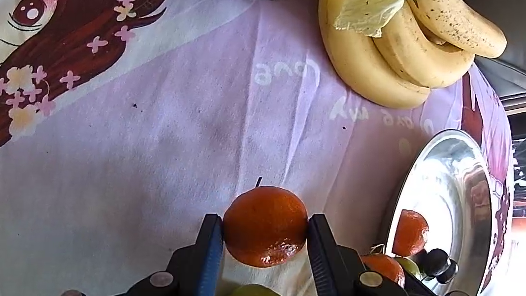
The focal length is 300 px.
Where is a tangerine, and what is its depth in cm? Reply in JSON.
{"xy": [264, 224], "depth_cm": 11.7}
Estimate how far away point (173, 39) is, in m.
0.16
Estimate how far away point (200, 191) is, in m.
0.16
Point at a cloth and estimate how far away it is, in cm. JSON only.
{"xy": [65, 111], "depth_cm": 13.0}
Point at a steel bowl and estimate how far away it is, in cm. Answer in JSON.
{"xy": [448, 181], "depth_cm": 29.6}
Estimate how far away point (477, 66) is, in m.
0.43
